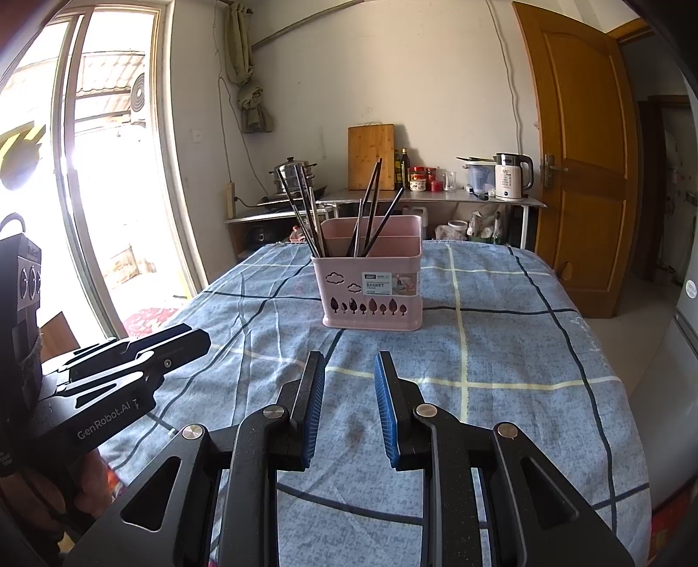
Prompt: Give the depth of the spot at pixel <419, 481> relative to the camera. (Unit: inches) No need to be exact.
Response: 7 in.

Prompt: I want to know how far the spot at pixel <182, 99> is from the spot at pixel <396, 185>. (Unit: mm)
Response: Approximately 1448 mm.

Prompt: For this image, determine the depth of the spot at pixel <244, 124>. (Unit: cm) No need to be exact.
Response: Somewhere near 154 cm.

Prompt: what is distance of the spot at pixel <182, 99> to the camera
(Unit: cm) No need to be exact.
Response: Looks like 102 cm.

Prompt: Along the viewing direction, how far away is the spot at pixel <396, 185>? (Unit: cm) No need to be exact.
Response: Somewhere near 158 cm.

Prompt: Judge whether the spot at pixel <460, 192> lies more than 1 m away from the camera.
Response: yep

